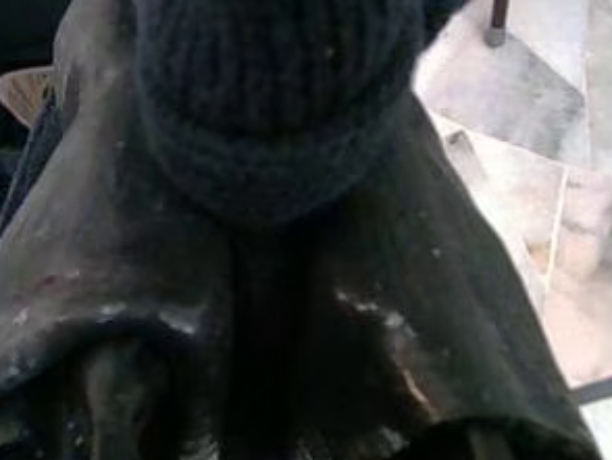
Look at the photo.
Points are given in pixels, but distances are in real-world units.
distance between the spot at pixel (596, 15) and the spot at pixel (515, 125): 28.0 cm
depth at the spot at pixel (481, 32): 118.0 cm
estimated depth of the spot at pixel (486, 125): 112.5 cm
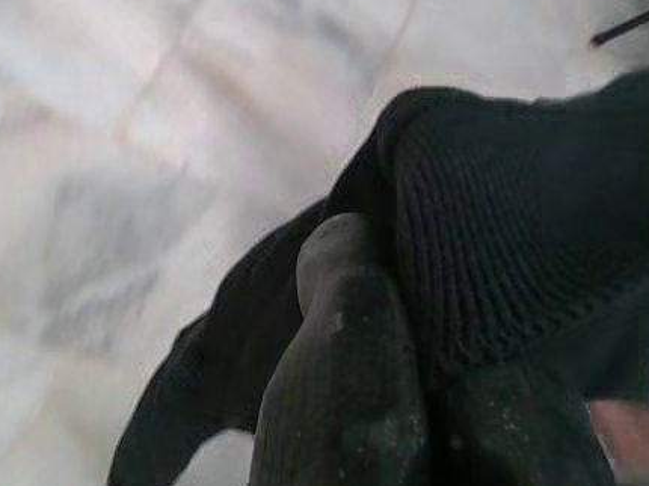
distance between the spot at pixel (382, 118) and the spot at pixel (402, 305): 4.0 cm
depth at the spot at pixel (109, 295): 65.3 cm
estimated depth of the spot at pixel (163, 32): 78.2 cm
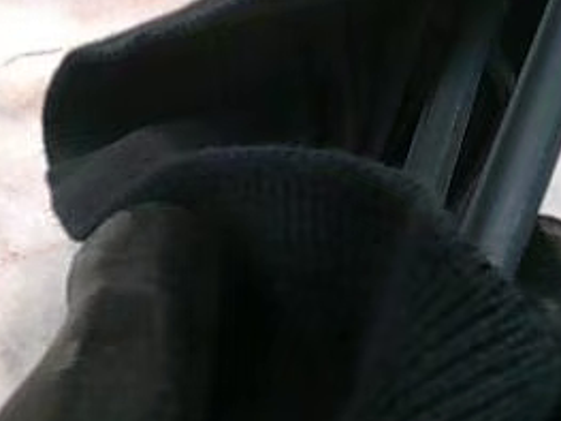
distance between the spot at pixel (306, 355) and the spot at pixel (109, 246): 2.3 cm
depth at the spot at pixel (385, 193): 7.1 cm
estimated depth of the spot at pixel (551, 349): 6.2 cm
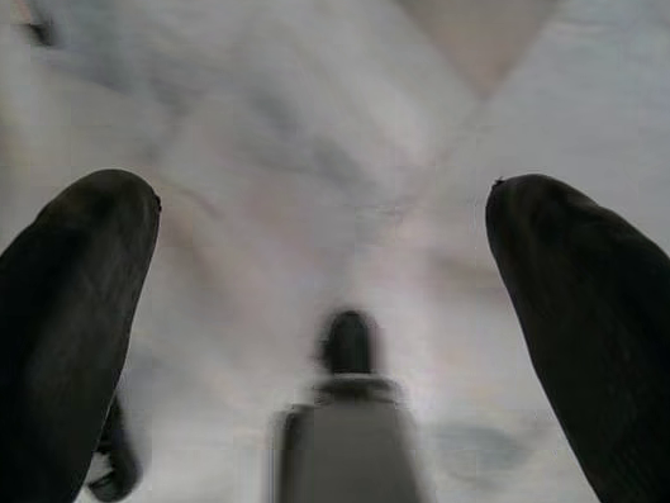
distance between the spot at pixel (500, 122) and the spot at pixel (432, 228): 15.1 cm
depth at the spot at pixel (429, 340): 62.7 cm
estimated depth of the spot at pixel (500, 122): 62.4 cm
